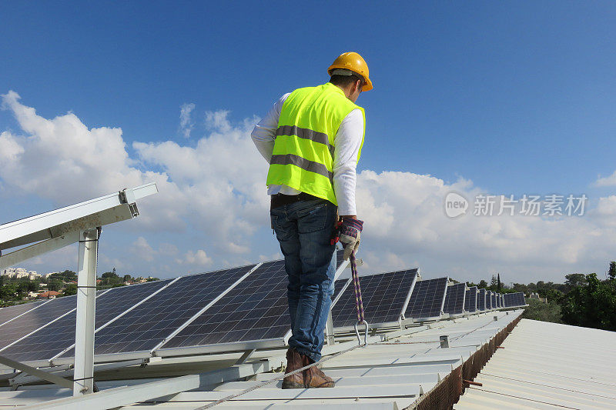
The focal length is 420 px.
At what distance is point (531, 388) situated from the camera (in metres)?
4.09

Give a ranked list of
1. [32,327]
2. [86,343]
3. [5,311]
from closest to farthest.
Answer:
[86,343] < [32,327] < [5,311]

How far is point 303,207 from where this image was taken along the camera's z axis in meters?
2.92

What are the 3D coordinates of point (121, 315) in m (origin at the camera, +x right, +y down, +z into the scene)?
(-3.22, 1.91, 7.30)

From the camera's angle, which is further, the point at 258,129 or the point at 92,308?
the point at 258,129

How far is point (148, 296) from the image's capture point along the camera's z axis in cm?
829

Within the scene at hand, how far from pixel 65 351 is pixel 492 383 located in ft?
17.0

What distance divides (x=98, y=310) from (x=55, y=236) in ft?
22.8

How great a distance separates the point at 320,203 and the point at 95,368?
378 cm

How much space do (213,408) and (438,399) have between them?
127 cm

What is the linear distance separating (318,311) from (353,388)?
1.91 ft

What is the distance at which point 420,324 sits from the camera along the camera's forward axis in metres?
14.1

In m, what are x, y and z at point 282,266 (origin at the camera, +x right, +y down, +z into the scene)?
(-0.42, 1.03, 7.05)

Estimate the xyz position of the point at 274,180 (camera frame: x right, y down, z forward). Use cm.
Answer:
(-24, -18, 309)

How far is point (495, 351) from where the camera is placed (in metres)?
6.74

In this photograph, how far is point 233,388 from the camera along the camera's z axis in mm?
2979

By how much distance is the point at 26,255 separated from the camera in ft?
8.49

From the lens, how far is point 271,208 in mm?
3146

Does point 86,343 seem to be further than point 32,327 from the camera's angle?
No

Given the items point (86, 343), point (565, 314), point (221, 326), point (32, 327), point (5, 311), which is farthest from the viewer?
point (565, 314)

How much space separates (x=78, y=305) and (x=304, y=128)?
1.87 meters

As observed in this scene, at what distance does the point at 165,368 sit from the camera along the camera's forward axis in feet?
18.0

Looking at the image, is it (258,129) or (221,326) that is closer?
(258,129)
